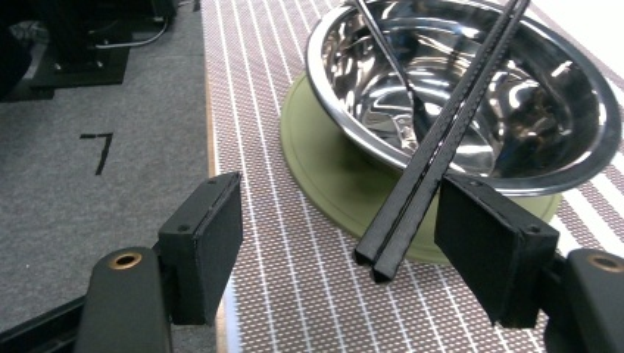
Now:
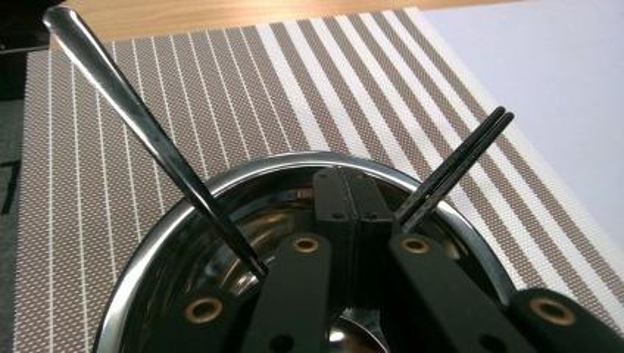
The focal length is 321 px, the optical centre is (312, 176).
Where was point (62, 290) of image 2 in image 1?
[238, 92]
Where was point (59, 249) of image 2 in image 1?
[234, 71]
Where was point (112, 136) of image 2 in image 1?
[261, 16]
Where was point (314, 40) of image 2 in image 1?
out of view
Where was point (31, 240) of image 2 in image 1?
[215, 65]
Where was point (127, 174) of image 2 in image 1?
[274, 37]
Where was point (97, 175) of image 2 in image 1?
[253, 36]
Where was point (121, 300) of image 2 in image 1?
[318, 35]
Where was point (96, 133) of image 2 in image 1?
[249, 14]
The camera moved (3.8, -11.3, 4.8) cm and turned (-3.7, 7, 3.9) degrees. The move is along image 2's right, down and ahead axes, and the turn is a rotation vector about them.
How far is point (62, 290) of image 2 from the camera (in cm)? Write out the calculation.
Match in image 1: (238, 92)
Lens distortion: small
Corrected for the turn = (238, 92) rotated by (3.7, -7, -3.9) degrees = (187, 73)
Shift in y = 73 − 290 = -217 px
Pixels from centre = 73 − 176 = -103 px
Depth = (focal length × move down − pixels from centre × move ahead) / shift = (321 × (-11.3) − (-103) × 4.8) / (-217) = (-3627.3 − (-494.4)) / (-217) = -3132.9 / (-217) = 14.4 cm
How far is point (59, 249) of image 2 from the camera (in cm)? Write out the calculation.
Match in image 1: (234, 71)
Lens distortion: small
Corrected for the turn = (234, 71) rotated by (3.7, -7, -3.9) degrees = (180, 50)
Shift in y = 50 − 249 = -199 px
Pixels from centre = 50 − 176 = -126 px
Depth = (focal length × move down − pixels from centre × move ahead) / shift = (321 × (-11.3) − (-126) × 4.8) / (-199) = (-3627.3 − (-604.8)) / (-199) = -3022.5 / (-199) = 15.2 cm
